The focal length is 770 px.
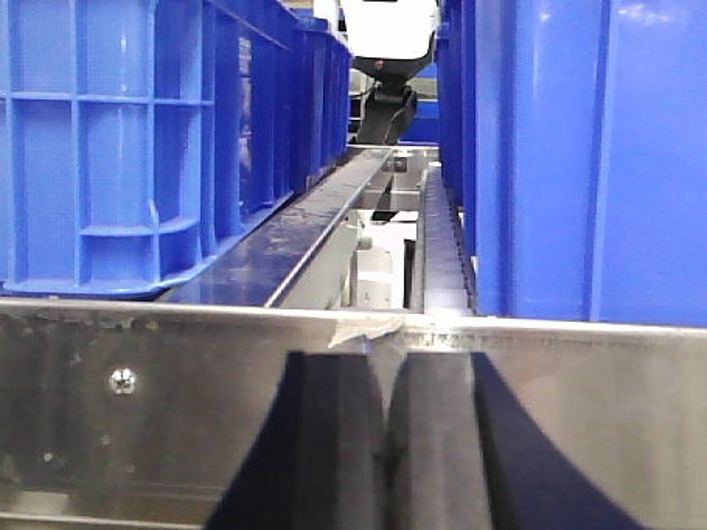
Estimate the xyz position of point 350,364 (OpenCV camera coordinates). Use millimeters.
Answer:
(0, 14, 107)

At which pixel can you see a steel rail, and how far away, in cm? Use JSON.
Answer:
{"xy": [667, 428], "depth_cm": 24.3}

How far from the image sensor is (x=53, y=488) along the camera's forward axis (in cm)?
26.6

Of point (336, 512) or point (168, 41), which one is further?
point (168, 41)

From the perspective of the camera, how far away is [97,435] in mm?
266

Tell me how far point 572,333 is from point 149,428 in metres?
0.138

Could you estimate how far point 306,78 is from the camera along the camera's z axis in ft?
2.358

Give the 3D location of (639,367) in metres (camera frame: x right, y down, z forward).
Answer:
(0.088, 0.032, 0.239)

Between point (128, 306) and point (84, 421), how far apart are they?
0.040 meters

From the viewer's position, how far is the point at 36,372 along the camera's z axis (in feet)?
0.844

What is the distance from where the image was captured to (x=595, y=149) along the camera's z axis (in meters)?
0.237

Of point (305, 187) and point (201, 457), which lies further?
point (305, 187)

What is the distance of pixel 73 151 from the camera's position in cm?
30.6

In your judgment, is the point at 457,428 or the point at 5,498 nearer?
the point at 457,428

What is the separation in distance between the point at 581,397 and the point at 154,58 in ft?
0.676

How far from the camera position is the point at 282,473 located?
89 millimetres

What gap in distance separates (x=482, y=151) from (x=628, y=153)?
48 mm

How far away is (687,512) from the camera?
24.8 cm
